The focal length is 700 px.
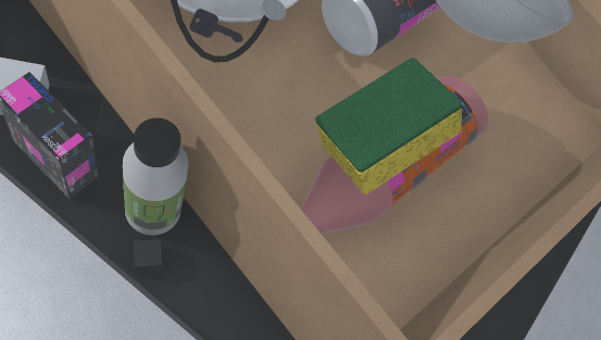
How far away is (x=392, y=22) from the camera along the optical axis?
63.1 centimetres

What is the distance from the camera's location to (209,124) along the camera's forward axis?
441mm

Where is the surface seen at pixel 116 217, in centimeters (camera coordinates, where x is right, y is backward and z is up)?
(-15.0, -57.5, -3.9)

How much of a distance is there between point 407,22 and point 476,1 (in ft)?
0.337

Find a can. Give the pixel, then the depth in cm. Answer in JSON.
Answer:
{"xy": [379, 0], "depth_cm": 61.9}

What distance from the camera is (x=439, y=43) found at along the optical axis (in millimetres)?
705

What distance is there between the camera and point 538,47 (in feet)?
2.359

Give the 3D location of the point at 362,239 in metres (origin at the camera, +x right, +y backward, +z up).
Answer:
(0.054, -0.609, -0.061)

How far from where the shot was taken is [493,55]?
0.715 meters

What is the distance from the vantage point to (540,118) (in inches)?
27.46

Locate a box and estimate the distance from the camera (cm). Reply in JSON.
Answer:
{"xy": [49, 134], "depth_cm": 49.9}

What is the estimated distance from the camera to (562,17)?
0.611 metres

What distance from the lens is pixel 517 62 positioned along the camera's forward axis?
2.356 feet

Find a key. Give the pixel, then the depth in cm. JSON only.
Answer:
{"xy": [211, 25], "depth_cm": 60.6}

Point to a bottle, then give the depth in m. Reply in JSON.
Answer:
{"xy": [154, 177], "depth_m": 0.470}
